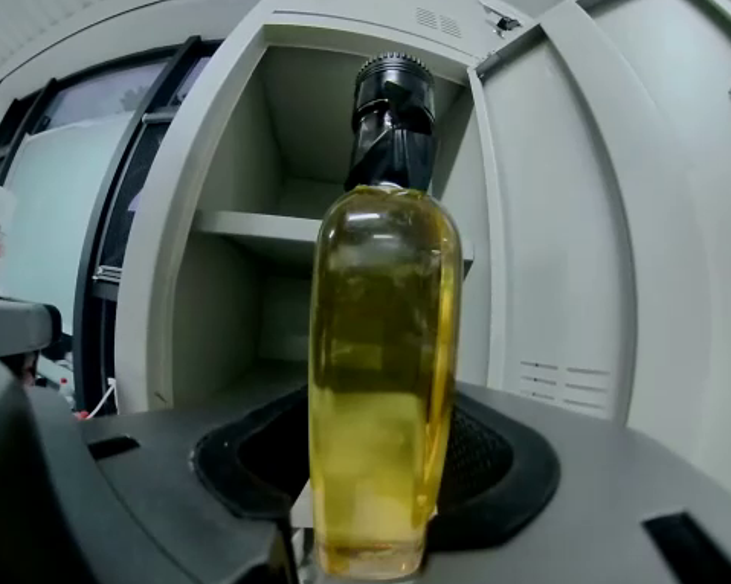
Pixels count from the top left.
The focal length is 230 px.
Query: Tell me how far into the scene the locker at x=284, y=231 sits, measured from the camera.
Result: The locker at x=284, y=231 lies at roughly 19cm from the camera.
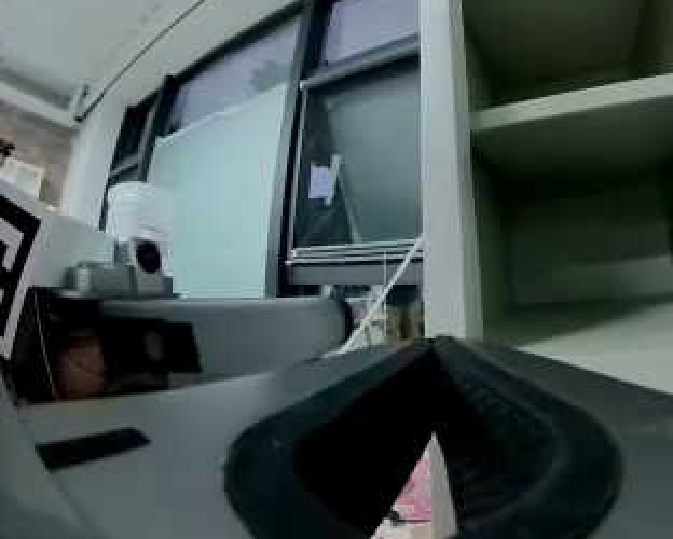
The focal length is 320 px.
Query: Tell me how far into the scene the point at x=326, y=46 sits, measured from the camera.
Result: The point at x=326, y=46 lies at roughly 147cm from the camera.
